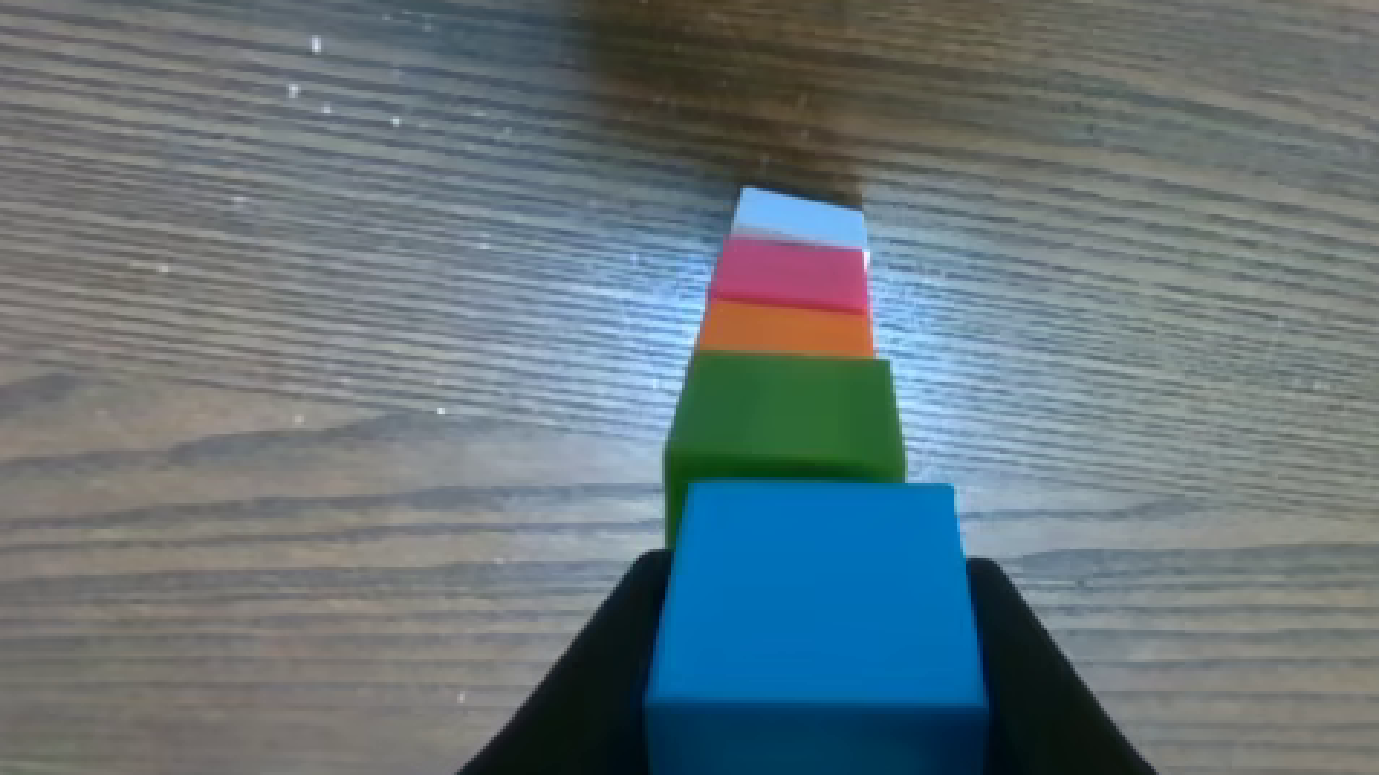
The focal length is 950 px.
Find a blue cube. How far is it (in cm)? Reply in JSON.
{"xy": [819, 701], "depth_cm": 7.0}
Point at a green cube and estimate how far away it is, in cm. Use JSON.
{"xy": [779, 414], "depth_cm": 10.9}
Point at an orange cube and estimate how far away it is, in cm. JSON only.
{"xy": [747, 325], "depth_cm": 13.1}
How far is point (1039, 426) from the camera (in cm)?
21.6
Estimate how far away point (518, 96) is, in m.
0.189
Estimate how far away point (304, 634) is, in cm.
23.7
